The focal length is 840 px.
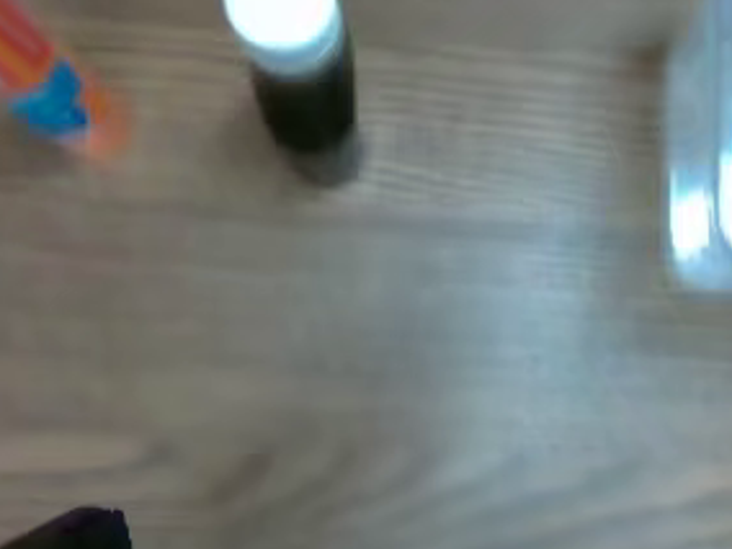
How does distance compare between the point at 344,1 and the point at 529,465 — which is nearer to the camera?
the point at 529,465

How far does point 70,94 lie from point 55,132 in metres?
0.032

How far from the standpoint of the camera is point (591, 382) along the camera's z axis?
31.9cm

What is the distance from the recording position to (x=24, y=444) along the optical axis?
33.3 centimetres

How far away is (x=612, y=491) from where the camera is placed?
1.026ft

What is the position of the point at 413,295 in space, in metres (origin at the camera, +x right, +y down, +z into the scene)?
(0.020, 0.008, 0.329)

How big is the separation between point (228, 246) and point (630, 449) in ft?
0.571

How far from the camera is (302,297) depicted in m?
0.332

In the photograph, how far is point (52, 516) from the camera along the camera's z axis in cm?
32.9

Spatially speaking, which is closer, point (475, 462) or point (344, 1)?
point (475, 462)

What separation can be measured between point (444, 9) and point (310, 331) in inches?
5.58

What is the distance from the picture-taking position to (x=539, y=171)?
0.332m

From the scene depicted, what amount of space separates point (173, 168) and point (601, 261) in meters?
0.171

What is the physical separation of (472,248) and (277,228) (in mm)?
76

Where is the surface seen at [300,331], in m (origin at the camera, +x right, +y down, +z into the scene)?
(-0.023, 0.022, 0.331)

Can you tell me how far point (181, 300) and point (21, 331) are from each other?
0.191 feet

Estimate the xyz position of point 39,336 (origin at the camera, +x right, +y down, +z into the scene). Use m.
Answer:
(-0.118, 0.023, 0.338)

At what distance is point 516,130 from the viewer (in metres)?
0.335

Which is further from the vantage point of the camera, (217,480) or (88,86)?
(88,86)

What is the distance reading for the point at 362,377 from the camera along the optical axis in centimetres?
32.6

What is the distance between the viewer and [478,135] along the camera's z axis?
336mm
